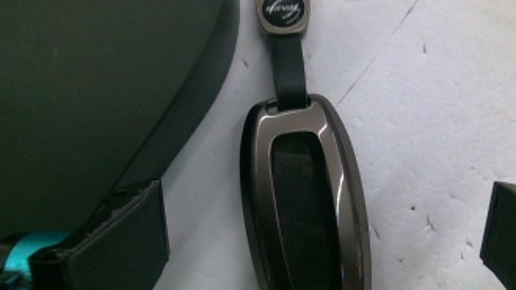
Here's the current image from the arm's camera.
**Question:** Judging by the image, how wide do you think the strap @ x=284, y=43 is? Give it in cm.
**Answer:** 1.1 cm

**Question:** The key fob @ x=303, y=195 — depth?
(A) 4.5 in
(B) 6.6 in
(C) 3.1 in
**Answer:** A

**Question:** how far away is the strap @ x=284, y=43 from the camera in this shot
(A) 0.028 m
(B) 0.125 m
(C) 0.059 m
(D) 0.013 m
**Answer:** B

